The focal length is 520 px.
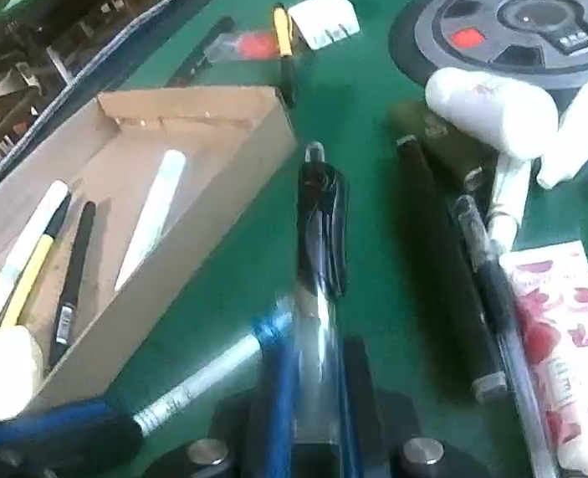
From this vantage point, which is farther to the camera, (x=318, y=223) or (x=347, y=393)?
(x=318, y=223)

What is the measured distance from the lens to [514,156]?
0.210m

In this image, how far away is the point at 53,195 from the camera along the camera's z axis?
0.345 meters

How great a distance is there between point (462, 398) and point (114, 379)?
0.532 feet

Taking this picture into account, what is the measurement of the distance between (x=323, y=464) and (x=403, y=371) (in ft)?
0.292

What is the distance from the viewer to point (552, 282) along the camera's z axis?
0.177 m

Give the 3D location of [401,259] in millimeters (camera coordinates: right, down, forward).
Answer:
(47, 9, 224)

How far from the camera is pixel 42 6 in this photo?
1.488m

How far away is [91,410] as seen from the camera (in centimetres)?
16.1

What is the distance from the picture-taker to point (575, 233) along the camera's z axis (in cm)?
19.7

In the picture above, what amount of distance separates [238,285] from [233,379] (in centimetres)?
5.2

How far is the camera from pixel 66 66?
181.4cm

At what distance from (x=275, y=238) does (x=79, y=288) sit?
0.115 meters

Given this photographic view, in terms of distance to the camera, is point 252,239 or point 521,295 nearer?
point 521,295

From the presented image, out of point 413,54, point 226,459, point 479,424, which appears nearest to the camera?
point 226,459

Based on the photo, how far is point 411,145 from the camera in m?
0.251

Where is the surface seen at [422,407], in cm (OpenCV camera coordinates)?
(4.6, 6.2, 17.7)

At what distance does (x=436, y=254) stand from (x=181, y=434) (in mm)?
130

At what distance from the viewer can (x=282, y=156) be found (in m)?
0.296

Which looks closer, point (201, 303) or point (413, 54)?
point (201, 303)

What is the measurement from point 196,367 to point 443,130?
16.7cm

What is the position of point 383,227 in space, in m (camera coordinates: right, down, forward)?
(0.042, -0.005, 0.241)

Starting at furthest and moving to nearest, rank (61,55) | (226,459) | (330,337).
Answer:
(61,55)
(330,337)
(226,459)
